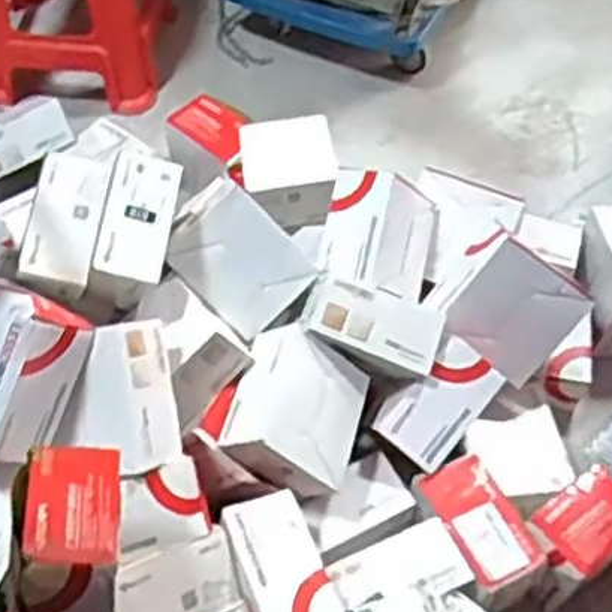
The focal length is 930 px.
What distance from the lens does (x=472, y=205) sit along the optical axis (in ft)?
5.36

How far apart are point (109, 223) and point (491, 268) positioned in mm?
597

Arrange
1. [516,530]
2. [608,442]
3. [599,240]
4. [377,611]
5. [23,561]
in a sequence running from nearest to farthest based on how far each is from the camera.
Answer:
[608,442] < [23,561] < [377,611] < [516,530] < [599,240]

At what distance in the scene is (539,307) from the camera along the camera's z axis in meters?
1.53

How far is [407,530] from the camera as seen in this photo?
1409 millimetres

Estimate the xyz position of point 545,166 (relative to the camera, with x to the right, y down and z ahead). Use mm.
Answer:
(536, -318, 2157)

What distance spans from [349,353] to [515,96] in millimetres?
1109

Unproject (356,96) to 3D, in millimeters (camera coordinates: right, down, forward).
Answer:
(124, -514, 2273)

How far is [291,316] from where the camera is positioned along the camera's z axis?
1490 millimetres

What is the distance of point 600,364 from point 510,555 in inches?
20.68

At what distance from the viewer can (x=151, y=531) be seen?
1.23 metres

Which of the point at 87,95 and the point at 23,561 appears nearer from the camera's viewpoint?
the point at 23,561

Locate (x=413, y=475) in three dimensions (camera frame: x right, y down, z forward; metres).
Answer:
(0.157, 0.250, 1.449)

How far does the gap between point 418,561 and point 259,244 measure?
0.51 meters

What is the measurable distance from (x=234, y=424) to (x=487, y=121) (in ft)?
3.82

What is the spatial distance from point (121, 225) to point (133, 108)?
3.229ft

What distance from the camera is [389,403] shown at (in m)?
1.43

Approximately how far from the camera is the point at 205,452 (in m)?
1.36

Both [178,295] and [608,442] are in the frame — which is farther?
[178,295]

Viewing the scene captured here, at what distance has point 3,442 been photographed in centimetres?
115.8

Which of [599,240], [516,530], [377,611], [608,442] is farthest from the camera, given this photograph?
[599,240]

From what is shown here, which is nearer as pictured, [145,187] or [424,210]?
[145,187]

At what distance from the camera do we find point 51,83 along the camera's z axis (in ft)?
7.02
